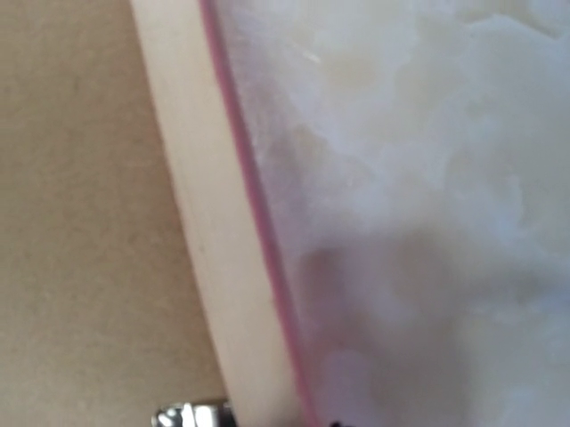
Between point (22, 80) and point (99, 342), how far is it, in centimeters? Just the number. 7.1
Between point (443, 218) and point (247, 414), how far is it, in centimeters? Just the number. 6.5
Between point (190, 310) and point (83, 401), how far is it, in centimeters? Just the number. 3.9
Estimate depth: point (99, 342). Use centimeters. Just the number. 10.7
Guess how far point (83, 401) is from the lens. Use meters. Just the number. 0.107
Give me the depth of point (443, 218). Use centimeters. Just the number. 10.5
